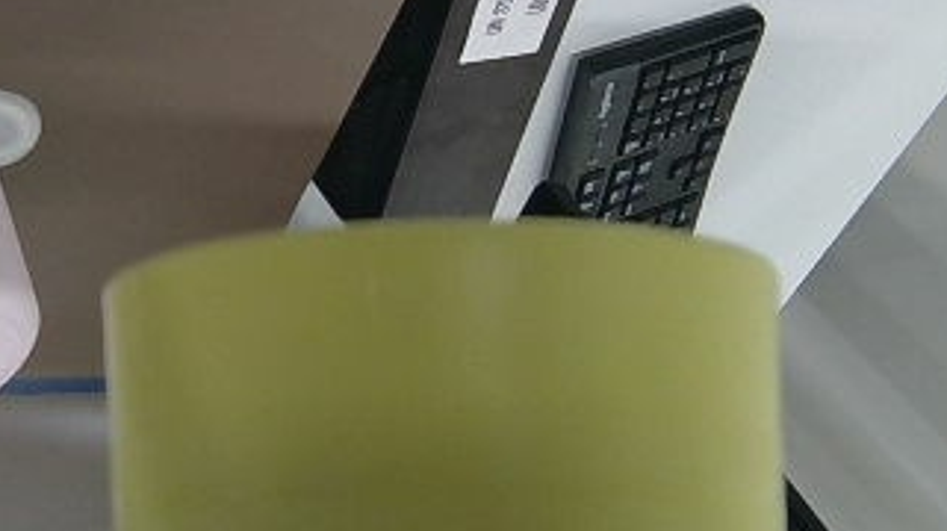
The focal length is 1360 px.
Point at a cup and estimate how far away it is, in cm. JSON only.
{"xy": [452, 473], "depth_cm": 11.5}
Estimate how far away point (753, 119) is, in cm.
97.0
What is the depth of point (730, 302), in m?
0.128
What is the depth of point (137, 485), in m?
0.133
